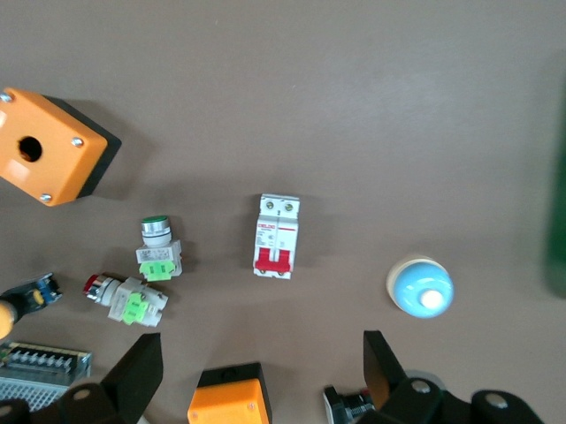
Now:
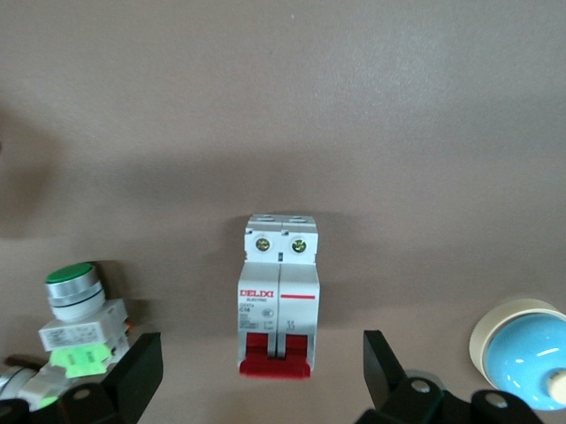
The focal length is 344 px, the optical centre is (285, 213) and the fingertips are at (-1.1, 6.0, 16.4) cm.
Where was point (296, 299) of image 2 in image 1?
[286, 231]
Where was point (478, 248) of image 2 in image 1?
[393, 222]
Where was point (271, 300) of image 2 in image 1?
[273, 230]
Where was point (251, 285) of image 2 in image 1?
[264, 222]
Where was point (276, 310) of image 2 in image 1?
[275, 235]
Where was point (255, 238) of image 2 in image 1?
[266, 201]
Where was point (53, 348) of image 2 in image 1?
[142, 261]
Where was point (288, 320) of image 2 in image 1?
[281, 241]
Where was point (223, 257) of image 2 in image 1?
[243, 217]
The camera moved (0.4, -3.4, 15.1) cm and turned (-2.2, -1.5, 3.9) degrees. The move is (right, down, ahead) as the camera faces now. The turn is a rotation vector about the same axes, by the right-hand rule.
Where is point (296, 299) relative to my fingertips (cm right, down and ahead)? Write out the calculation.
In image 1: (286, 231)
Lens distortion: small
With the camera's turn undone = (286, 231) rotated by (2.2, 1.5, -3.9) degrees = (296, 217)
Disparity in y = 217 − 299 = -82 px
Pixels from centre = 217 − 213 = 4 px
Depth = (focal length × move down − pixels from centre × move ahead) / disparity = (344 × (-3.4) − 4 × 15.1) / (-82) = (-1169.6 − 60.4) / (-82) = -1230 / (-82) = 15.0 cm
Right of the camera = (x − centre x) × depth / focal length = (296 − 285) × 15.0 / 344 = 0.5 cm
Down from the camera = (y − centre y) × depth / focal length = (299 − 213) × 15.0 / 344 = 3.8 cm
Offset = (right, down, depth) − fingertips = (0.5, 3.8, 15.0) − (-1.1, 6.0, 16.4) = (1.6, -2.2, -1.4) cm
Would the fingertips close on that exact spot? no
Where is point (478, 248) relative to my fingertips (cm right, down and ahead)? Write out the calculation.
In image 1: (393, 222)
Lens distortion: small
With the camera's turn undone = (393, 222) rotated by (2.2, 1.5, -3.9) degrees = (403, 201)
Disparity in x = 403 − 478 = -75 px
Pixels from centre = 403 − 285 = 118 px
Depth = (focal length × move right − pixels from centre × move ahead) / disparity = (344 × 0.4 − 118 × 15.1) / (-75) = (137.6 − 1781.8) / (-75) = -1644.2 / (-75) = 21.9 cm
Right of the camera = (x − centre x) × depth / focal length = (478 − 285) × 21.9 / 344 = 12.3 cm
Down from the camera = (y − centre y) × depth / focal length = (248 − 213) × 21.9 / 344 = 2.2 cm
Offset = (right, down, depth) − fingertips = (12.3, 2.2, 21.9) − (-1.1, 6.0, 16.4) = (13.4, -3.8, 5.5) cm
Would the fingertips close on that exact spot? no
